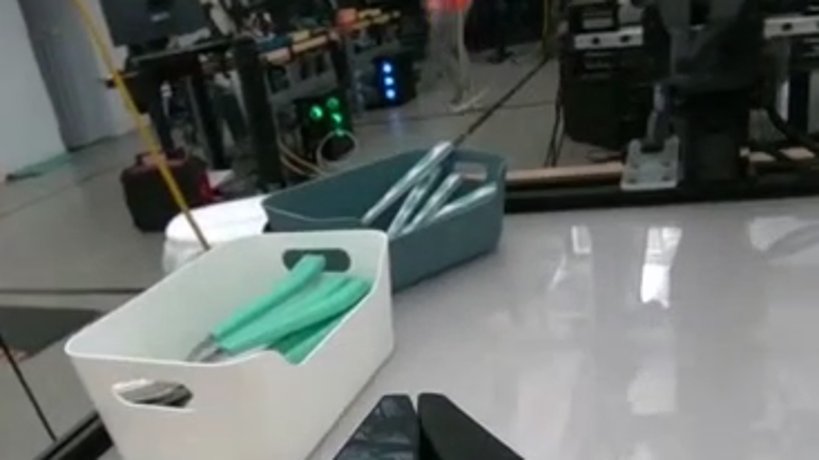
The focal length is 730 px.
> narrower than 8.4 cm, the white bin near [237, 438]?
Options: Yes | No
No
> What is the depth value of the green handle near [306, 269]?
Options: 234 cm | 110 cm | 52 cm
52 cm
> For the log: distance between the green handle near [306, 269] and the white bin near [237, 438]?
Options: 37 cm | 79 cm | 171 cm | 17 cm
17 cm
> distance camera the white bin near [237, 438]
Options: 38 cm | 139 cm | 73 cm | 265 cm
38 cm
